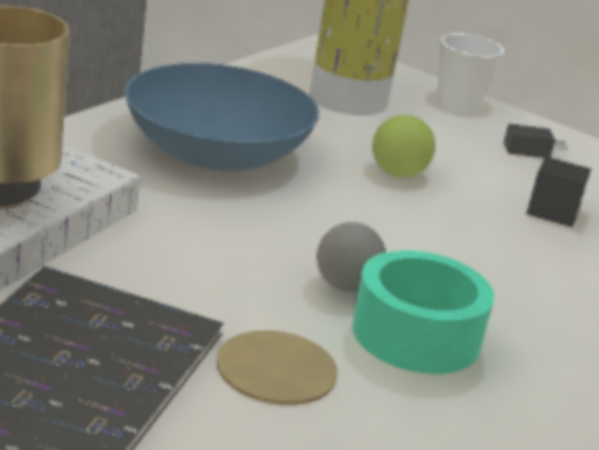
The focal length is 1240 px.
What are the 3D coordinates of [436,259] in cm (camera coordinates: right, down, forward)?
(10.7, 2.7, 97.4)

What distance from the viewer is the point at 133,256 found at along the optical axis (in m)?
1.001

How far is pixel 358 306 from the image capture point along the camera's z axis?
939 millimetres

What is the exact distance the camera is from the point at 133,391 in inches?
32.44

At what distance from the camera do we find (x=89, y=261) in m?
0.985

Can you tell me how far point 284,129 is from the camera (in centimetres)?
122.5

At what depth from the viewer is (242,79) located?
1.260 m

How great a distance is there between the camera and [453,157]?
4.171 ft

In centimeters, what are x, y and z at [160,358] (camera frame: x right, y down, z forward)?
(-9.8, 9.3, 86.2)

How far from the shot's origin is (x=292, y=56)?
1.462 m

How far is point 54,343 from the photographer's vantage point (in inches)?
33.79
